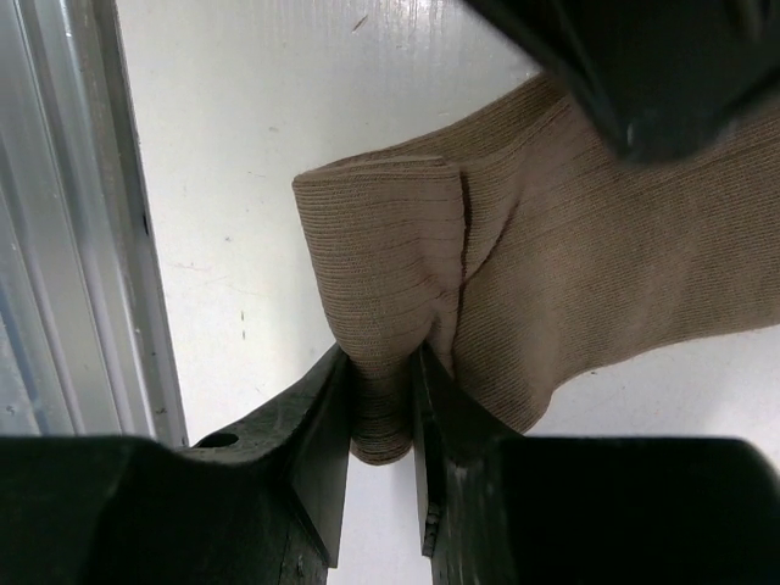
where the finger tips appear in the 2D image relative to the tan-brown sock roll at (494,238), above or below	Below
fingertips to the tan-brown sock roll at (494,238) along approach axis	0.5 in
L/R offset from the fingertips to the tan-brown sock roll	Right 1.2 in
